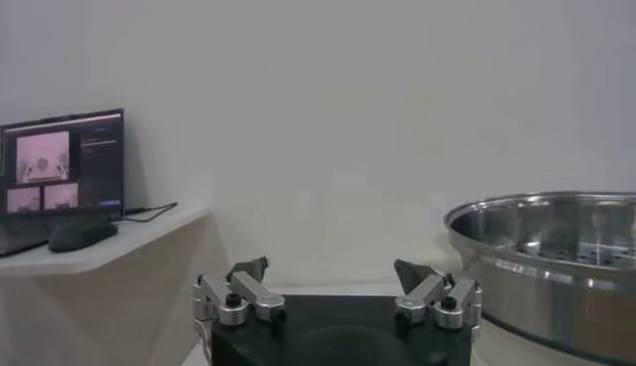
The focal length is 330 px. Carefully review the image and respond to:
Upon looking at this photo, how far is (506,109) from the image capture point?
0.67 meters

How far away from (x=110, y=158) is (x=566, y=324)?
2.919 feet

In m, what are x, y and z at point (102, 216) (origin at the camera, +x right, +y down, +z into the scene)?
(-0.510, 0.075, 0.762)

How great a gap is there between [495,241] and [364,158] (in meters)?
0.34

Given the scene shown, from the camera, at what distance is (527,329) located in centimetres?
27.8

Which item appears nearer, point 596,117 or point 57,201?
point 596,117

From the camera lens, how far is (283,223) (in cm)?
78.4

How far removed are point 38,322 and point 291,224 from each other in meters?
0.83

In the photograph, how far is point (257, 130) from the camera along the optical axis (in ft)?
2.53

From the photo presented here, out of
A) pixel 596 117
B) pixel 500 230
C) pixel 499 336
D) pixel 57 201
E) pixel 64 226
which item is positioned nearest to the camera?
pixel 499 336

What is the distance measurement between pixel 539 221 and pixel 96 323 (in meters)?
1.10

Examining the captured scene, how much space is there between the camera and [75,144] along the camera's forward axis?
804mm

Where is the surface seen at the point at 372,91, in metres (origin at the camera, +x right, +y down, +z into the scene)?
(0.115, -0.204, 0.714)

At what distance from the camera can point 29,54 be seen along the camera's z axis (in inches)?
33.66

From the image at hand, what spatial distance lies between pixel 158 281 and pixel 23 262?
15.89 inches

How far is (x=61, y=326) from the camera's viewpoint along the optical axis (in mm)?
937

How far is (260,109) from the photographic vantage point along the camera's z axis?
2.505 feet

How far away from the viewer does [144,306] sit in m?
0.88

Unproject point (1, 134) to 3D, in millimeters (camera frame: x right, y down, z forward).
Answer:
(-838, -131, 854)

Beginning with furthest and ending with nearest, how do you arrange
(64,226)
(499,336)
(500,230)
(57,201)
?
1. (57,201)
2. (64,226)
3. (500,230)
4. (499,336)

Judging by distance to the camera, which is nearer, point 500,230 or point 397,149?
point 500,230

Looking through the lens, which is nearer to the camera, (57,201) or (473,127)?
(473,127)

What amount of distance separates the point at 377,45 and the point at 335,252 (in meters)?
0.47
